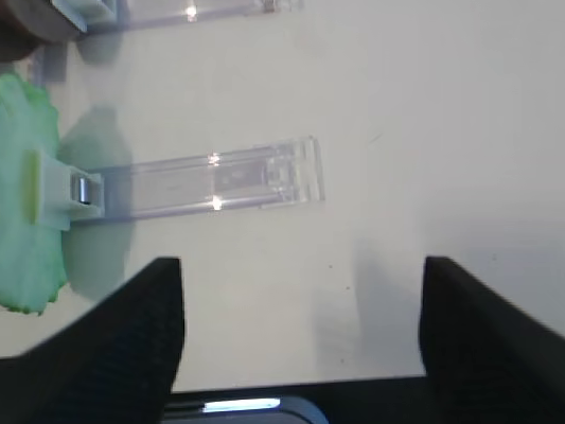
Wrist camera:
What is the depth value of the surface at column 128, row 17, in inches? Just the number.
13.1
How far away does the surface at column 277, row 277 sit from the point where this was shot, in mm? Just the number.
290
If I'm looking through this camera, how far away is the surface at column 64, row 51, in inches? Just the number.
13.1
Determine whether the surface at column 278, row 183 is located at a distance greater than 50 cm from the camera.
No
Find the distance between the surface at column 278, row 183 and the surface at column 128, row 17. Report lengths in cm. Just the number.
14.8
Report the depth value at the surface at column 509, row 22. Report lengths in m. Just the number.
0.298
